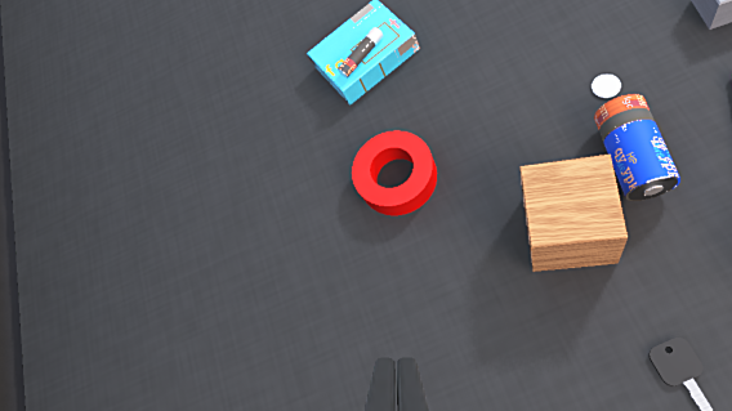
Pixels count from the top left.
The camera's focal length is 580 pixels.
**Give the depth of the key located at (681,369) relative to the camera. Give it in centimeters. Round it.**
About 33 centimeters from the camera.

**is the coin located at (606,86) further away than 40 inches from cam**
no

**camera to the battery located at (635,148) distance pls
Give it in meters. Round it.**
0.36 meters from the camera.

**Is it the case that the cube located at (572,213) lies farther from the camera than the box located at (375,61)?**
no

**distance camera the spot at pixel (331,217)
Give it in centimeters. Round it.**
Looks like 44 centimeters.

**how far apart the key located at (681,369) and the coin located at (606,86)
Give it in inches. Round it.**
Close to 8 inches.

